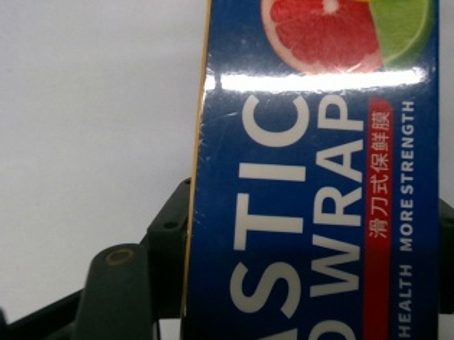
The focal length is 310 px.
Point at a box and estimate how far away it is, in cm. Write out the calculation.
Position in the image: (314, 238)
Edges: (193, 172), (437, 172)
Apparent size = 437 − 193 = 244 px
True size ≈ 5.2 cm
Depth = focal length × true size / apparent size = 310 × 5.2 / 244 = 6.6 cm
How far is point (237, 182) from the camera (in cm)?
6.8
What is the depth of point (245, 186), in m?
0.07
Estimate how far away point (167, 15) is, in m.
0.13
